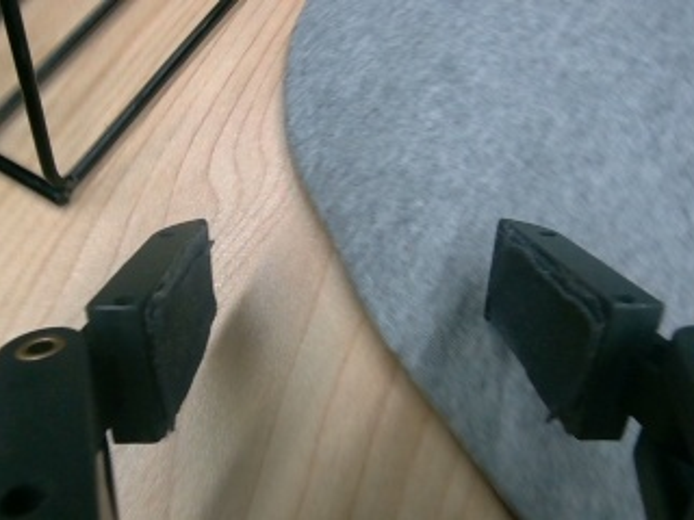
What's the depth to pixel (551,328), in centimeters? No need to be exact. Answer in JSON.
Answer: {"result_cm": 8}
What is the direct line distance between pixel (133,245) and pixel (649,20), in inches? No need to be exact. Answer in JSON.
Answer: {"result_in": 7}
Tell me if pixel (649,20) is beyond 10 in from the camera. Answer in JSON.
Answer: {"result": false}
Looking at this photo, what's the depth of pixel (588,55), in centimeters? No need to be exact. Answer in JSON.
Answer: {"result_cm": 14}
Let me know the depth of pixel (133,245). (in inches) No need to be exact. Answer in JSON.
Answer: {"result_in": 5}
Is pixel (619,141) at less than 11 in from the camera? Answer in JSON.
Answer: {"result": true}
